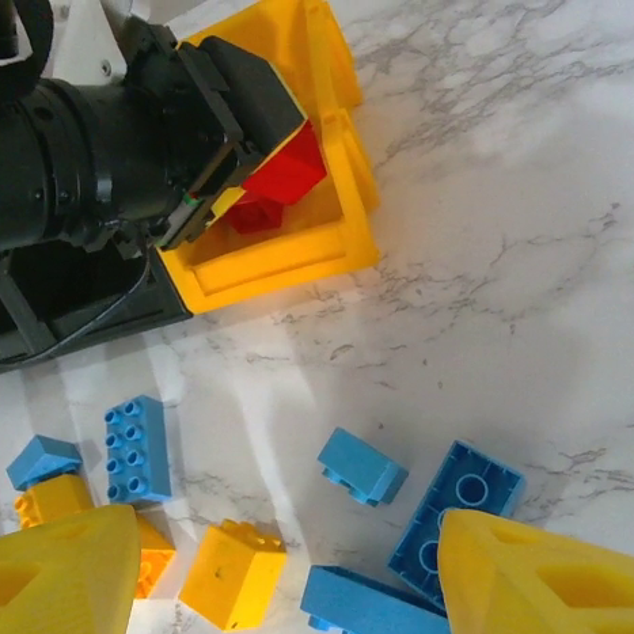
**how wide would u say the yellow brick at pixel <236, 569> is**
1.7 inches.

**how wide would u say the light-blue plastic brick at pixel <357, 467> is**
0.9 inches.

**Between the light-blue plastic brick at pixel <357, 467> and the yellow bin at pixel <323, 238>, which is nearer the lens?**
The light-blue plastic brick.

**Distance, the long blue brick at pixel <471, 481> to the yellow brick at pixel <236, 569>?**
4.5 inches.

**Tell me how far it is between the light-blue plastic brick at pixel <357, 467> and the yellow bin at pixel <323, 238>.**
4.7 inches.

**Camera-to-long blue brick at pixel <471, 481> range?**
9.1 inches.

